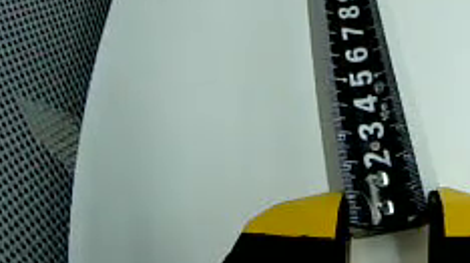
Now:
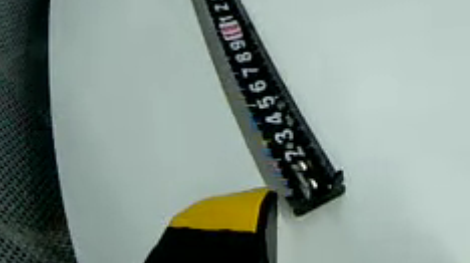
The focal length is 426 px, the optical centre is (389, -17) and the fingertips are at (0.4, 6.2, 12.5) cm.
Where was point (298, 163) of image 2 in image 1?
[378, 174]
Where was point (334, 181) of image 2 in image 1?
[420, 210]
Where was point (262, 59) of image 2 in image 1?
[371, 20]
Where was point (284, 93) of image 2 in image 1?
[387, 72]
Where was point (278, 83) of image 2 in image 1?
[383, 57]
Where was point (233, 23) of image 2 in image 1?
out of view
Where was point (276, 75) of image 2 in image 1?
[383, 45]
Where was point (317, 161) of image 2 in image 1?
[405, 179]
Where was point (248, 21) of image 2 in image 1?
out of view
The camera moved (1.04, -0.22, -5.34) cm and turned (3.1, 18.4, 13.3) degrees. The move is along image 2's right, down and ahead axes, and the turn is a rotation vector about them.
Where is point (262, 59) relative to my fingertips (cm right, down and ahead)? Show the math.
In image 1: (371, 20)
Lens distortion: too large to triangulate
Depth by eye ≈ 20.4 cm
Right of the camera ≈ -6.4 cm
Down from the camera ≈ 3.8 cm
Offset = (right, down, depth) - fingertips = (-6.4, 3.8, 20.4) - (0.4, 6.2, 12.5) = (-6.8, -2.4, 7.9) cm
If I closed now, would that point be between the fingertips? no
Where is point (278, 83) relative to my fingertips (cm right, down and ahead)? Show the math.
In image 1: (383, 57)
Lens distortion: too large to triangulate
Depth by eye ≈ 19.4 cm
Right of the camera ≈ -5.3 cm
Down from the camera ≈ 4.7 cm
Offset = (right, down, depth) - fingertips = (-5.3, 4.7, 19.4) - (0.4, 6.2, 12.5) = (-5.7, -1.5, 6.9) cm
If I closed now, would that point be between the fingertips? no
